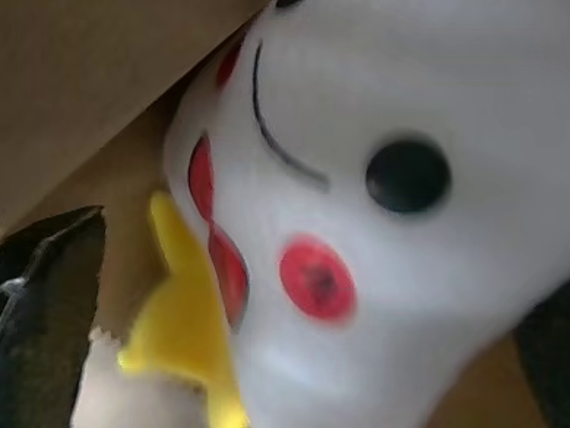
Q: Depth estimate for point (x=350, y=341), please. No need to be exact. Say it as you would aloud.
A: Eight centimetres.
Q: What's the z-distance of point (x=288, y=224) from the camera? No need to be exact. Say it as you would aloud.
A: Eight centimetres.
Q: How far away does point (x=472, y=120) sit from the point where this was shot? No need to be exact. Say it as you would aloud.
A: Six centimetres.
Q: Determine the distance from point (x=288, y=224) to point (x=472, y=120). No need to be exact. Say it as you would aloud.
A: Three centimetres.
